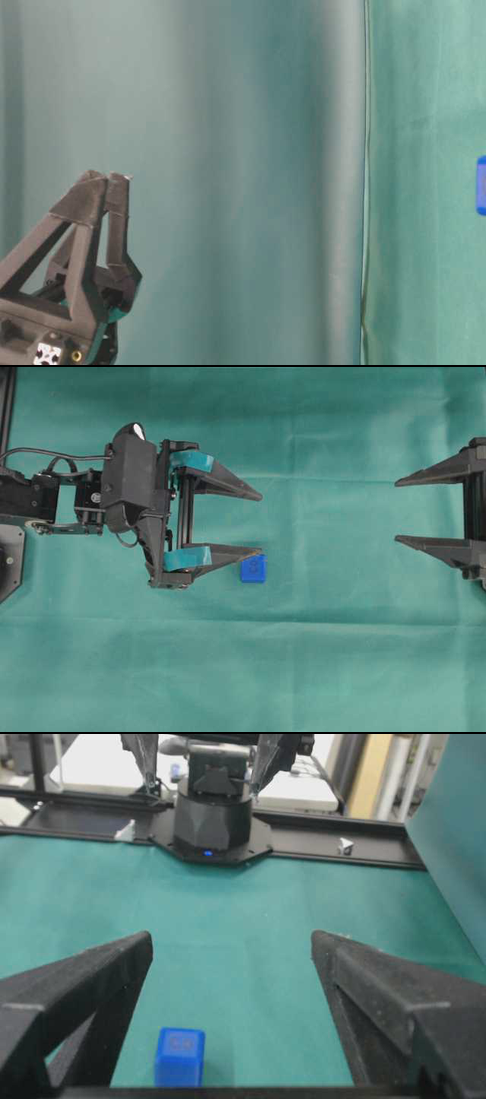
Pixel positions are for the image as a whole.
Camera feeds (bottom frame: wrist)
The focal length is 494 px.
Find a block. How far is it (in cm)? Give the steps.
Location: (180, 1057)
Edge pixels: (155, 1056), (202, 1058)
Size in the image = √((202 - 155)² + (1058 - 1056)²) = 47 px
Physical size ≈ 3.8 cm
Distance = focal length · physical size / size in the image = 494 · 3.8 / 47 = 39.9 cm
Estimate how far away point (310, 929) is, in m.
0.64
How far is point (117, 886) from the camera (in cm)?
65.7
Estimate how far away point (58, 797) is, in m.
0.83
